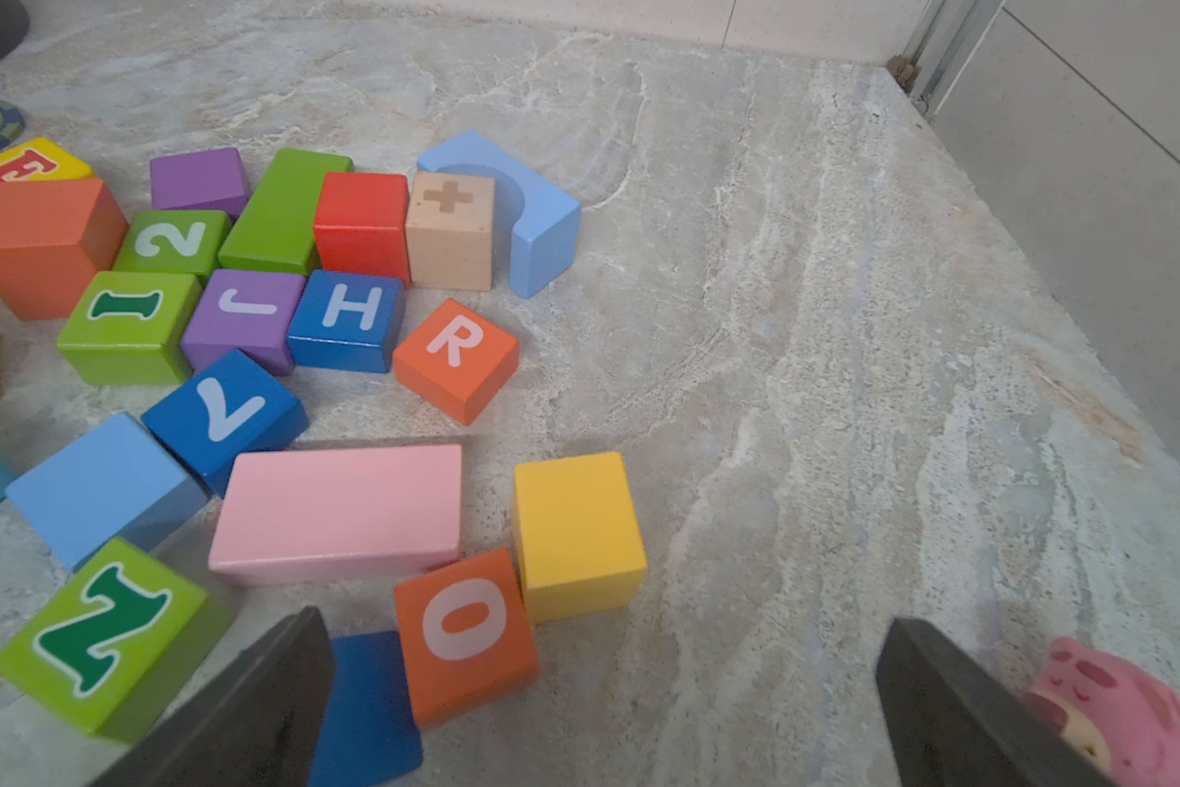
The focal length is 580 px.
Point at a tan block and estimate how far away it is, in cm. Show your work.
Position in the image: (450, 205)
Edges: (405, 229), (491, 232)
Apparent size = √((491 − 405)² + (232 − 229)²) = 86 px
Physical size ≈ 3.0 cm
Distance from the camera = focal length × physical size / apparent size = 580 × 3.0 / 86 = 20.2 cm
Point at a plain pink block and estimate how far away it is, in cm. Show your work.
Position in the image: (325, 513)
Edges: (218, 519), (460, 510)
Apparent size = √((460 − 218)² + (519 − 510)²) = 242 px
Physical size ≈ 6.1 cm
Distance from the camera = focal length × physical size / apparent size = 580 × 6.1 / 242 = 14.6 cm
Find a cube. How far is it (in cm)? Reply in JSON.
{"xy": [106, 653], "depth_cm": 12.4}
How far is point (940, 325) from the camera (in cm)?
25.8
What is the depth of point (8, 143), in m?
0.24
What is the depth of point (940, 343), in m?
0.25
